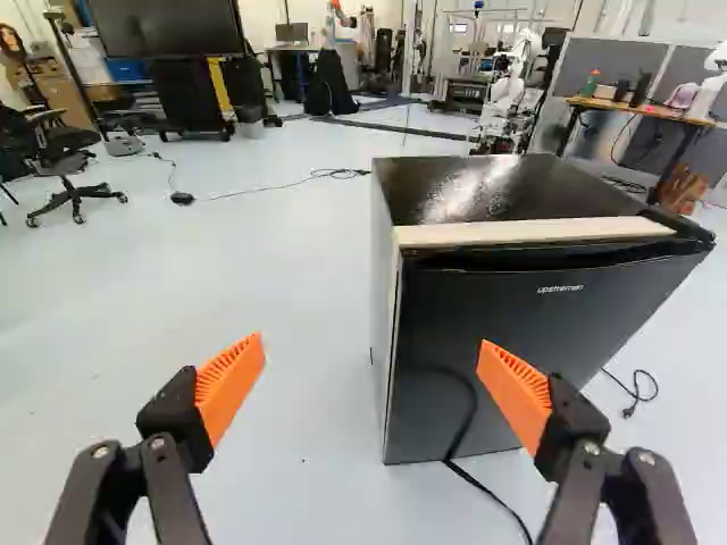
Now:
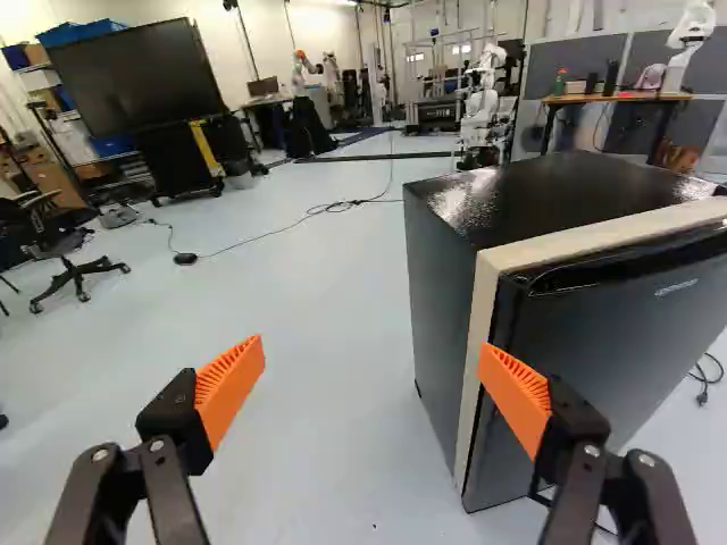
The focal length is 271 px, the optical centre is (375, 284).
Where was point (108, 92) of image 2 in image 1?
[128, 14]
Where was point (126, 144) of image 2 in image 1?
[141, 71]
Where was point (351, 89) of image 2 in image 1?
[384, 50]
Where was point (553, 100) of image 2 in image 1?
[578, 101]
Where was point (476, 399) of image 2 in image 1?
[389, 360]
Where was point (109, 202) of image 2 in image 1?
[117, 129]
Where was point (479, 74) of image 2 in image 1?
[509, 59]
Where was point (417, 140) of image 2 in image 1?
[439, 117]
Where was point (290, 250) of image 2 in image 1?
[286, 208]
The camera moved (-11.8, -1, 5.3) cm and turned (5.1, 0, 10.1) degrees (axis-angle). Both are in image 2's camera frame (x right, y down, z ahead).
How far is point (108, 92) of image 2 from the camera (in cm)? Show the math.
Match in image 1: (128, 14)
Lens distortion: too large to triangulate
Depth: about 257.8 cm
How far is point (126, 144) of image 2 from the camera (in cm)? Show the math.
Match in image 1: (141, 71)
Lens distortion: too large to triangulate
Depth: about 382.2 cm
